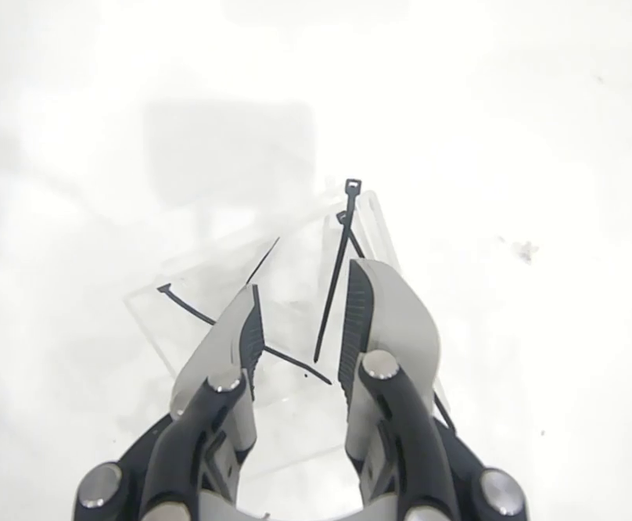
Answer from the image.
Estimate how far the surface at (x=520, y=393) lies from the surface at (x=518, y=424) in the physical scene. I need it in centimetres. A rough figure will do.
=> It comes to 2 cm.
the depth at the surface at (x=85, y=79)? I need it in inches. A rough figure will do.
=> Roughly 5 in from the viewpoint.
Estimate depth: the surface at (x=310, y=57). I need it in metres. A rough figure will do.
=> Maybe 0.14 m.
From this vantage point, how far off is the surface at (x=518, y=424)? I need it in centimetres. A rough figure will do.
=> Maybe 19 cm.
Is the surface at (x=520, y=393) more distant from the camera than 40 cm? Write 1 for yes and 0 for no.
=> 0
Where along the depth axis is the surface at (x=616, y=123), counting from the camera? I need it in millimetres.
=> About 149 mm.
